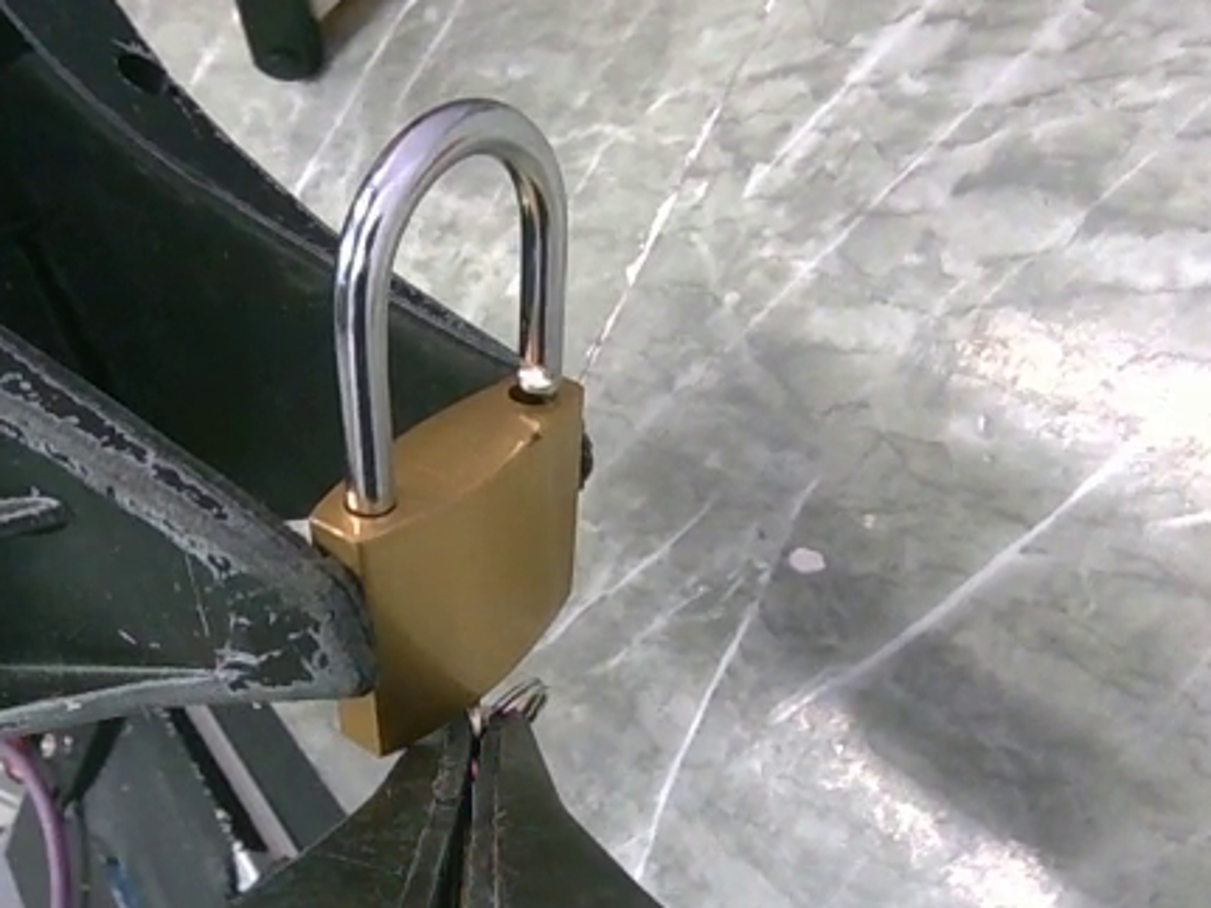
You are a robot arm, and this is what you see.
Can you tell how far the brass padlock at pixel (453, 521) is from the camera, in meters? 0.111 meters
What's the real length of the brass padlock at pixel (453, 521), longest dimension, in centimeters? 6.5 centimeters
